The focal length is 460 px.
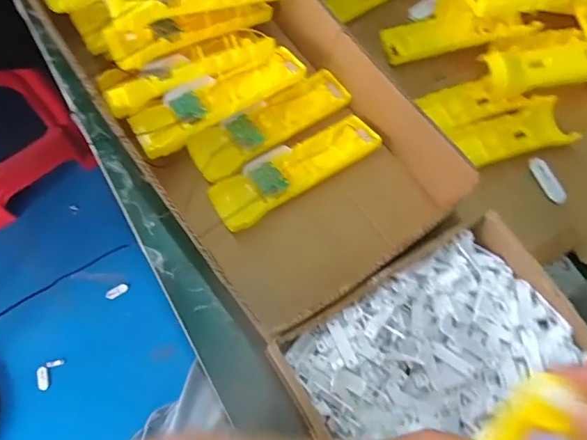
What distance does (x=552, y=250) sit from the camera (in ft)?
1.44

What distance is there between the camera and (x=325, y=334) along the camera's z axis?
35.5 cm

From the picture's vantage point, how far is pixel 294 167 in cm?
41.6

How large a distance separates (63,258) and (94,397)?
387mm

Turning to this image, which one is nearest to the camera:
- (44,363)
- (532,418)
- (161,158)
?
(532,418)

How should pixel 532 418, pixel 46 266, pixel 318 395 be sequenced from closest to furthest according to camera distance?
1. pixel 532 418
2. pixel 318 395
3. pixel 46 266

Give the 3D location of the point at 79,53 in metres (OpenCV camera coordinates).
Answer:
(-0.223, -0.172, 0.474)

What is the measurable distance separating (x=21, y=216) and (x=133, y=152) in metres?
0.96

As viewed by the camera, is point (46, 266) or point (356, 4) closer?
point (356, 4)

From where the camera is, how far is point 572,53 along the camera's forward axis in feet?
1.56

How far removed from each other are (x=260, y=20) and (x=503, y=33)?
256 mm

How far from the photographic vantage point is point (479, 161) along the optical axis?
473 millimetres

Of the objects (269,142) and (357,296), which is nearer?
(357,296)

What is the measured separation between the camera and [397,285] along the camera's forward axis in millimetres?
371

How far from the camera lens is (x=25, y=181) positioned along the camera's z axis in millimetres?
1122

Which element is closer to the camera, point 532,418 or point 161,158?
point 532,418

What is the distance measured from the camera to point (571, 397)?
237mm

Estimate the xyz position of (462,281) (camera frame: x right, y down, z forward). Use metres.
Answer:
(0.136, 0.049, 0.376)

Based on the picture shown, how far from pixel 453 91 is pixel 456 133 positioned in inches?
1.82

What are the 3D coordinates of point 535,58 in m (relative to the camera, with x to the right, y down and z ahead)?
(0.247, -0.165, 0.480)

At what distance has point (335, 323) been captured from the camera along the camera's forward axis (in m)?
0.36

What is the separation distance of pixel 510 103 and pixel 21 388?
1115 mm

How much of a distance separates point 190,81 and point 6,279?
42.37 inches
